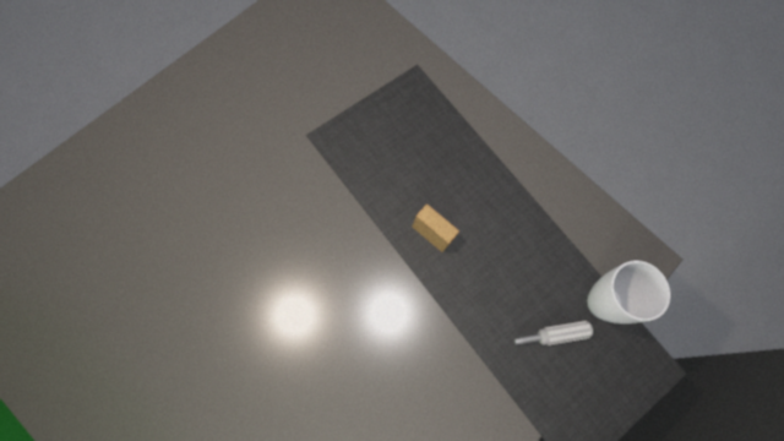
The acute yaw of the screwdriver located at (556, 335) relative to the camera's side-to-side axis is 10 deg.
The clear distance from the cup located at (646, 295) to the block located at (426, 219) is 208 mm.
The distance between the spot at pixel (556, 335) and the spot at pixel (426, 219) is 248 mm.
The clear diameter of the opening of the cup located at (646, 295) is 75 mm.
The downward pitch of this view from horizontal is 72 deg.
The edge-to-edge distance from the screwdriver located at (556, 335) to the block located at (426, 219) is 162 mm.
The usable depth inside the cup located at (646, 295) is 102 mm.
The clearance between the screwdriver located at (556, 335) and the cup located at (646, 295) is 16 mm.
